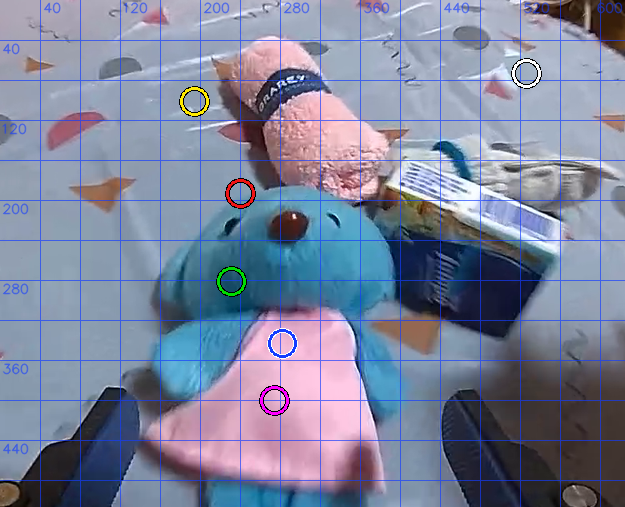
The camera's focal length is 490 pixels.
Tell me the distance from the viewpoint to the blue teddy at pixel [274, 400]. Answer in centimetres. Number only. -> 14.0
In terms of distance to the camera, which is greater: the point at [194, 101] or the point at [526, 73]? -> point at [526, 73]
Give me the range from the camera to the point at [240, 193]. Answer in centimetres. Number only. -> 24.2
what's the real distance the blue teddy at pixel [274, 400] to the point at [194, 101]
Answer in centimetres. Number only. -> 21.2
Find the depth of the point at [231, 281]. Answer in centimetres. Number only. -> 15.5
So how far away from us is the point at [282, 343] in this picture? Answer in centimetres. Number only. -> 14.7
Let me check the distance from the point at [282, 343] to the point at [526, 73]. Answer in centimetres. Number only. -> 34.0
